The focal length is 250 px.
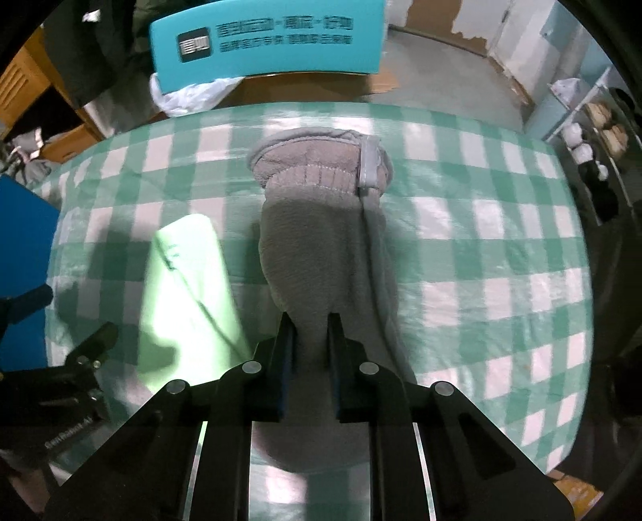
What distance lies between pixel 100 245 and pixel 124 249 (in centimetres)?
3.3

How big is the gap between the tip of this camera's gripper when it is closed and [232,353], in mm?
70

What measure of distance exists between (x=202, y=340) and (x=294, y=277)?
0.095m

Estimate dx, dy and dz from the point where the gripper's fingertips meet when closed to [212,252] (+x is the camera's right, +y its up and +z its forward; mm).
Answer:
(-75, 42, 45)

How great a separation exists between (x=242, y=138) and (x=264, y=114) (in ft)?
0.094

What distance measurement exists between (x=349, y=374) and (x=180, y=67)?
425 millimetres

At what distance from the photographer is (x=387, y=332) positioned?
125mm

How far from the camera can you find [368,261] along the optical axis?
0.128 m

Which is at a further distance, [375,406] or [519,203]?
[519,203]

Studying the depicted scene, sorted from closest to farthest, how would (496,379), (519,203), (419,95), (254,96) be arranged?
(496,379) < (519,203) < (254,96) < (419,95)

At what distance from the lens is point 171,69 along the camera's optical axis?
247 mm

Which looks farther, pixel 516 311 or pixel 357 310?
pixel 516 311

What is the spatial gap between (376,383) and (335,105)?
206 mm

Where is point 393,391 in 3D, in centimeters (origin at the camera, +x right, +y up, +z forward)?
(2.5, -4.0, 6.5)

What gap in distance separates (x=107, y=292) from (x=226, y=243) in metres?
0.121

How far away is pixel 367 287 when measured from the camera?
126 millimetres

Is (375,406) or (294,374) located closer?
(375,406)

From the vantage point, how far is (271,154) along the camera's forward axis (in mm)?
124

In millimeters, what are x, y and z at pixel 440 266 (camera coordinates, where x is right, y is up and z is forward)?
(101, -6, 174)

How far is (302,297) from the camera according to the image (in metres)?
0.118

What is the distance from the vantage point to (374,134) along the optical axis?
18.4cm

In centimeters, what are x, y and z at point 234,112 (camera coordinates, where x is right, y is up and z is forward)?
(-6.8, 13.1, 18.6)

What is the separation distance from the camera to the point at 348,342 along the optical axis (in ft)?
0.313

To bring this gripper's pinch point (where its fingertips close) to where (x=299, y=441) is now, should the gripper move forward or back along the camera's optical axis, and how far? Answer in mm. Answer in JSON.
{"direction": "back", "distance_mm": 23}

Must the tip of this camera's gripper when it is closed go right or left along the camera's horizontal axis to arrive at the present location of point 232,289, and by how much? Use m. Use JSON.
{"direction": "left", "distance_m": 0.057}

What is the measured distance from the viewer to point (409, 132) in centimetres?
18.3

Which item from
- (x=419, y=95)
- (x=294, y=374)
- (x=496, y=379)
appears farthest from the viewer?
(x=419, y=95)
